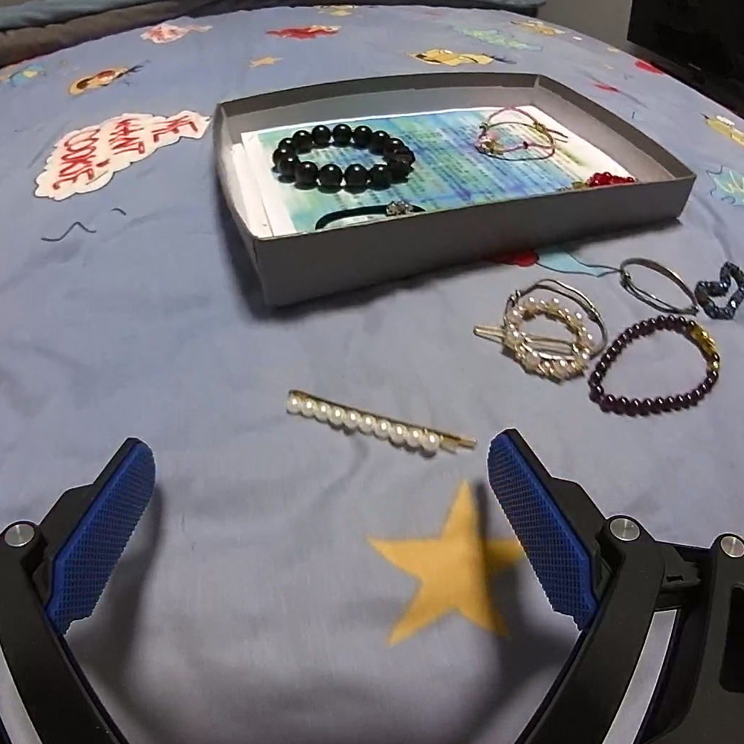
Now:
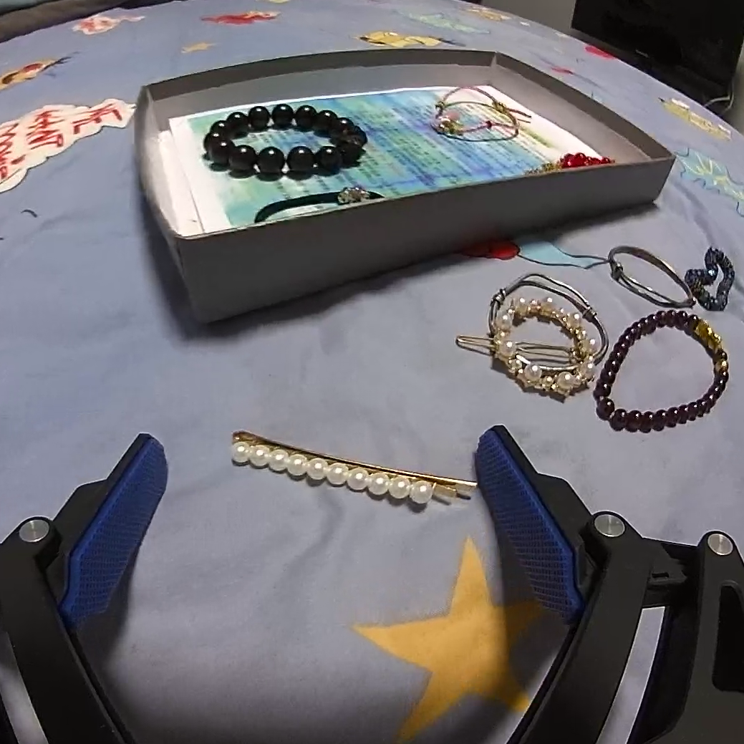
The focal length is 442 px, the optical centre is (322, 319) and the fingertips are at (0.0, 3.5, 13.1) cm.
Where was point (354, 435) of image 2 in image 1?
[382, 395]
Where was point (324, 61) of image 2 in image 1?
[380, 84]
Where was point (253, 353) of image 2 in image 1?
[308, 331]
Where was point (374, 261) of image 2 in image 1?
[413, 264]
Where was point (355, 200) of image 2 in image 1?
[400, 212]
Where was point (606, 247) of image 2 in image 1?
[619, 258]
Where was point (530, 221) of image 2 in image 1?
[553, 234]
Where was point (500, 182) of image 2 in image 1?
[530, 199]
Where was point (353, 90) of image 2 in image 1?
[405, 111]
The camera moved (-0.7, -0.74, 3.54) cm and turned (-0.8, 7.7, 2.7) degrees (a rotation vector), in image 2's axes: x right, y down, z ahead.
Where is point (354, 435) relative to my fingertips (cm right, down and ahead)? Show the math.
In image 1: (382, 395)
Lens distortion: small
With the camera's turn undone = (382, 395) rotated by (0.8, -7.7, -2.7) degrees = (326, 386)
Parallax in y = 386 − 435 = -49 px
Pixels from centre = 386 − 319 = 67 px
Depth = (focal length × move down − pixels from centre × move ahead) ÷ parallax = (442 × (-0.74) − 67 × 3.54) ÷ (-49) = (-327.08 − 237.18) ÷ (-49) = -564.26 ÷ (-49) = 11.5 cm
Right of the camera = (x − centre x) × depth ÷ focal length = (354 − 322) × 11.5 ÷ 442 = 0.8 cm
Down from the camera = (y − centre y) × depth ÷ focal length = (435 − 319) × 11.5 ÷ 442 = 3.0 cm
Offset = (right, down, depth) − fingertips = (0.8, 3.0, 11.5) − (0.0, 3.5, 13.1) = (0.8, -0.5, -1.6) cm
Between the fingers? yes
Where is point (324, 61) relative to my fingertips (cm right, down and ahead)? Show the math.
In image 1: (380, 84)
Lens distortion: too large to triangulate
Depth ≈ 27.1 cm
Right of the camera ≈ 0.1 cm
Down from the camera ≈ -18.0 cm
Offset = (right, down, depth) − fingertips = (0.1, -18.0, 27.1) − (0.0, 3.5, 13.1) = (0.1, -21.5, 14.0) cm
Between the fingers? no
